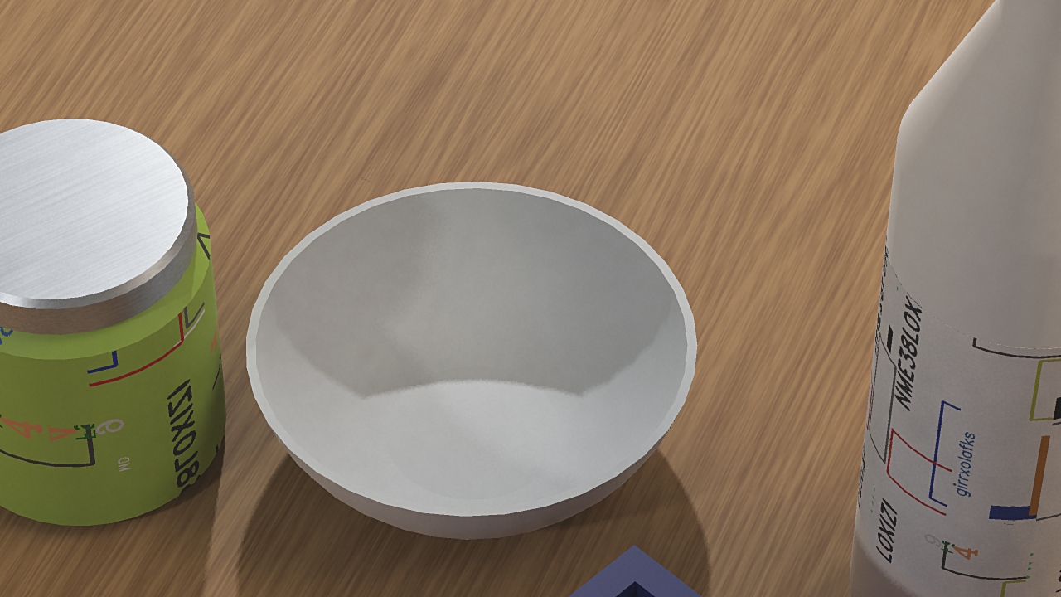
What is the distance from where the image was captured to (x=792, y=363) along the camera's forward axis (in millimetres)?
1128

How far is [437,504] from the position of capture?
1082mm

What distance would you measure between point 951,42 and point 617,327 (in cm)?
19.8

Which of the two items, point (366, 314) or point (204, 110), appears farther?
point (204, 110)

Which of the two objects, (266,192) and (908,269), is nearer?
(908,269)

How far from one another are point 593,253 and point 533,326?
1.27 inches

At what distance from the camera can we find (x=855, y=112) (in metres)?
1.207

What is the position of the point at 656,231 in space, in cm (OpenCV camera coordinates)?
(4.2, -2.2, 116.8)

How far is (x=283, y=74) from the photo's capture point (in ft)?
4.003

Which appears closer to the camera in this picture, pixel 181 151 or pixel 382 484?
pixel 382 484

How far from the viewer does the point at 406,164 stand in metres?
1.190

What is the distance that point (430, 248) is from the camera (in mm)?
1124

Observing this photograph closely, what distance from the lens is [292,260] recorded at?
109.5 cm

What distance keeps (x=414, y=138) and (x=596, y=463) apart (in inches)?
6.52

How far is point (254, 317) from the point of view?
3.537 feet

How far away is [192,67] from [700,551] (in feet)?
0.905

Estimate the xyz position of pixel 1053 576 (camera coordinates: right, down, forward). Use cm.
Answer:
(15.1, 8.0, 100.6)
